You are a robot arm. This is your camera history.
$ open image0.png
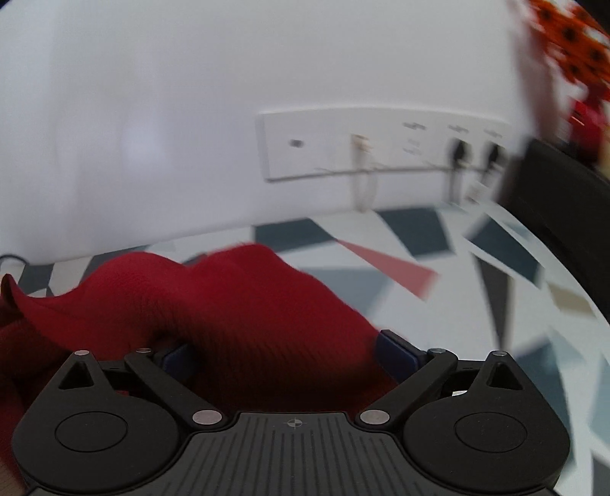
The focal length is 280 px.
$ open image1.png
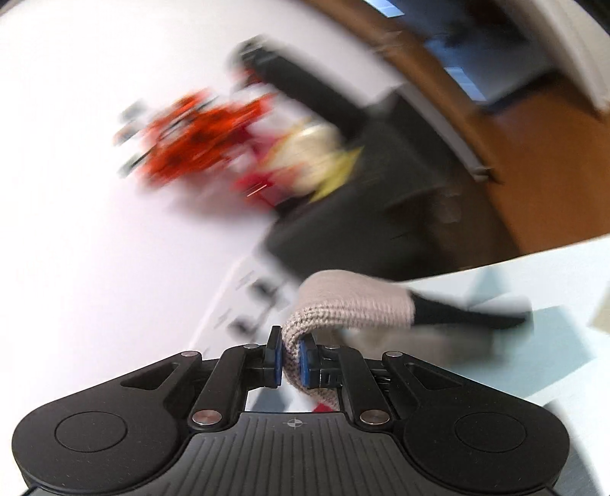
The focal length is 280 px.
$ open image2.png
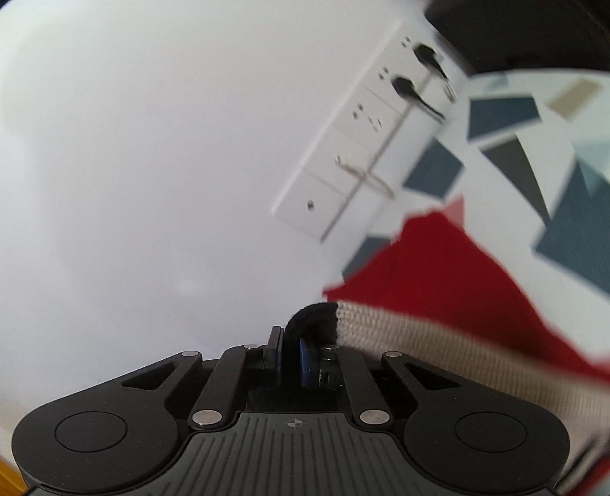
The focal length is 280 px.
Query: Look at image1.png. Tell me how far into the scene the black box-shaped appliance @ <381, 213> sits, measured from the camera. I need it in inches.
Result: 12.7 inches or so.
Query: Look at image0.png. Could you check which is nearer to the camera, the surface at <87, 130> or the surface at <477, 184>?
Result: the surface at <87, 130>
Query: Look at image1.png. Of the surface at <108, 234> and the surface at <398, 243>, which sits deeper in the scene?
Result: The surface at <108, 234> is further.
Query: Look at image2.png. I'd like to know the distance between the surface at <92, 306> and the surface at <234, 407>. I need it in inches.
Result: Best guess: 23.8 inches.
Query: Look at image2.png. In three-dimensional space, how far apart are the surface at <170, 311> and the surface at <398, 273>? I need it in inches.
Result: 16.6 inches
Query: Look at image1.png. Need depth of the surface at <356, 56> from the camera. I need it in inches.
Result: Close to 33.0 inches.
